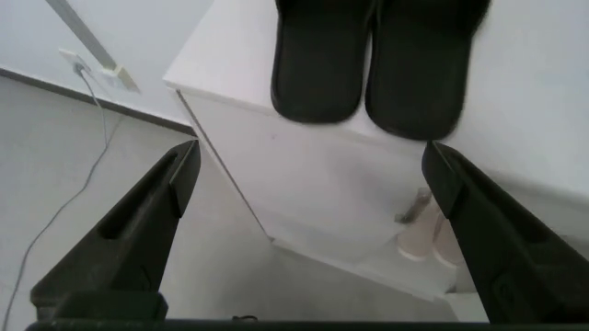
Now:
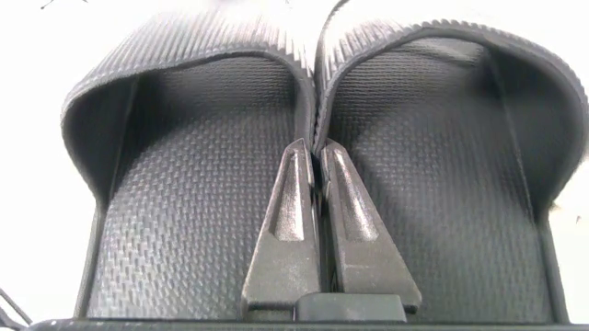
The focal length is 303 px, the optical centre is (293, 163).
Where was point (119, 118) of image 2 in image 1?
out of view
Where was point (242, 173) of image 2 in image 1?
out of view
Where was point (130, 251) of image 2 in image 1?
out of view
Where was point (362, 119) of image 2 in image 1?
out of view
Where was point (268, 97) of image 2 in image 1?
out of view
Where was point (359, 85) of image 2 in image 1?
out of view
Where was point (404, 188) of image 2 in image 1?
out of view
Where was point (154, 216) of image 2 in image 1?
out of view
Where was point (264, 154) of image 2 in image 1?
out of view
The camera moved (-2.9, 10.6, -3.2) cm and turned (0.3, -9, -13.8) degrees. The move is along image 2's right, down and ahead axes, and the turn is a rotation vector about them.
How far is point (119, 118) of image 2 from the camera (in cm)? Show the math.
Same point in image 1: out of view, so can't triangulate
Estimated depth ≈ 13.1 cm
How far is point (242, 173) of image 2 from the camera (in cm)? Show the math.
Same point in image 1: out of view, so can't triangulate
Estimated depth ≈ 12.7 cm
